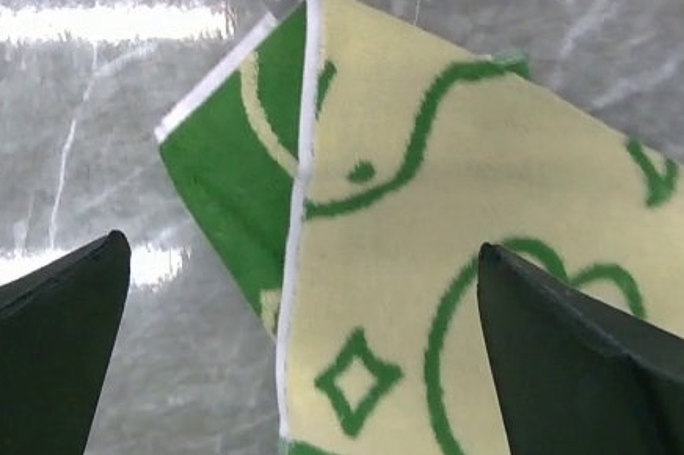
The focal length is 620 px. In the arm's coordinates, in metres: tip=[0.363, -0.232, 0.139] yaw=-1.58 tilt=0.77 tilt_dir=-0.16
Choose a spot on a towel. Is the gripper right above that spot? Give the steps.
Towel: at (350, 154)
Spot straight below the gripper: (275, 190)
Error right in the picture ≈ 0.033 m
Error up in the picture ≈ 0.014 m
Picture right, in the arm's axes = (cos(yaw), sin(yaw)) = (cos(-1.58), sin(-1.58)) = (-0.009, -1.000)
Picture up, in the arm's axes = (-sin(yaw), cos(yaw)) = (1.000, -0.009)
Move = error right × picture right + error up × picture up = 0.033 × (-0.009, -1.000) + 0.014 × (1.000, -0.009) = (0.014, -0.033) m
New position = tip + move = (0.363, -0.232) + (0.014, -0.033) = (0.377, -0.265) m
Distance to move = √(0.014² + (-0.033)²) = 0.036 m
Lined up (within 0.02 m)? 0.036 ≥ 0.02, so no
